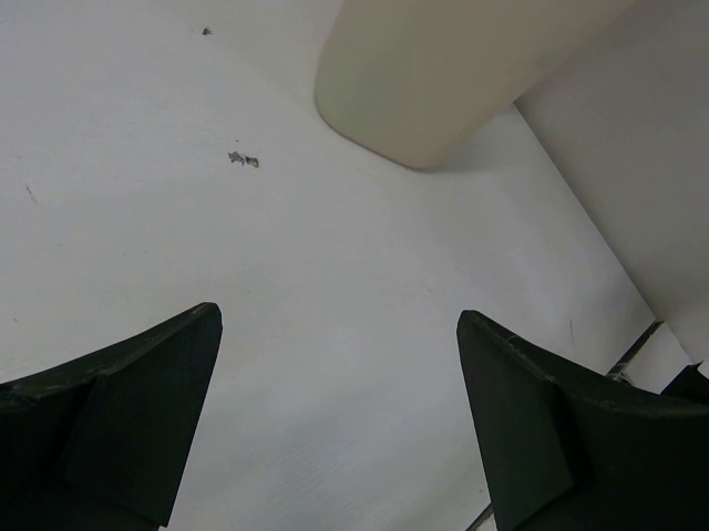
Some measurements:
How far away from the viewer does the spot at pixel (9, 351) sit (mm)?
260 millimeters
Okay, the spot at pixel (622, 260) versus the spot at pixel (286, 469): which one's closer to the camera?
The spot at pixel (286, 469)
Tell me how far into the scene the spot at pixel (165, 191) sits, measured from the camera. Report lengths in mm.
358 millimeters
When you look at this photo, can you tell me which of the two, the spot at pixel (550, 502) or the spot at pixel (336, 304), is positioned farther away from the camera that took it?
The spot at pixel (336, 304)
